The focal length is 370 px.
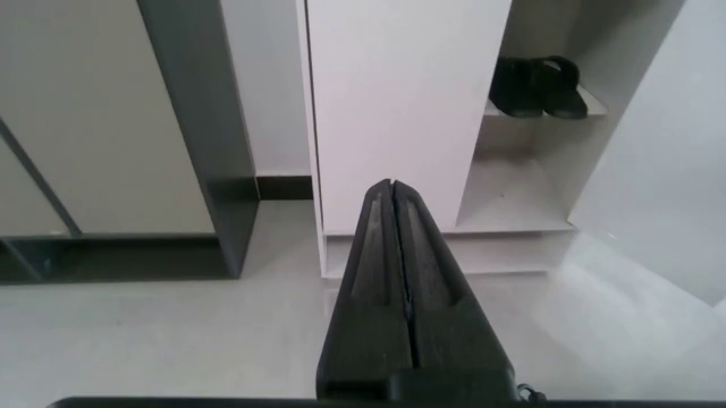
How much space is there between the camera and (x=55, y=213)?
2.320 feet

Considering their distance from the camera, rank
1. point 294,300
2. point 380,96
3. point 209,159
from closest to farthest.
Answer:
point 380,96
point 209,159
point 294,300

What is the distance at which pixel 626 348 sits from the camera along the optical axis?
2.534ft

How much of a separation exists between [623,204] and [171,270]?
3.115 ft

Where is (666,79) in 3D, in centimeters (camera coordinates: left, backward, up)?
(-47.7, -56.8, 20.1)

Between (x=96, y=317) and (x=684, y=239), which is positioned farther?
(x=96, y=317)

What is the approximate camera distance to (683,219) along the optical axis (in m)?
0.622

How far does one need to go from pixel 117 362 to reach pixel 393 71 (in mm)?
748

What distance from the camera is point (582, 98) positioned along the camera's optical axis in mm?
724

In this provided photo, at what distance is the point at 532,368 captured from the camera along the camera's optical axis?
740 millimetres

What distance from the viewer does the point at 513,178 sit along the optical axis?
2.992 ft

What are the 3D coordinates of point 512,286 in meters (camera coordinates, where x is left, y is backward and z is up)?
(-0.361, -0.870, -0.179)

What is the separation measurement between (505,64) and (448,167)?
0.274 meters

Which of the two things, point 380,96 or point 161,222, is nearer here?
point 380,96

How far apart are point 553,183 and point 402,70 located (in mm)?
546

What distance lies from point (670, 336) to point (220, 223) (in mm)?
978

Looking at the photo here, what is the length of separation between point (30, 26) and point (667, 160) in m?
0.956

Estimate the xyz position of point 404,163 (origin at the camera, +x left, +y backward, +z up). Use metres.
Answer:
(-0.082, -0.660, 0.081)

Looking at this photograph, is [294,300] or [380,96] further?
[294,300]

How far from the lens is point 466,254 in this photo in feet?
2.930

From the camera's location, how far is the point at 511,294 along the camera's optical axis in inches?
33.85

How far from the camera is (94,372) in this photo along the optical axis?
2.351ft

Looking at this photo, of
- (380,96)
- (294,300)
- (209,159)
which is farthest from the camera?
(294,300)
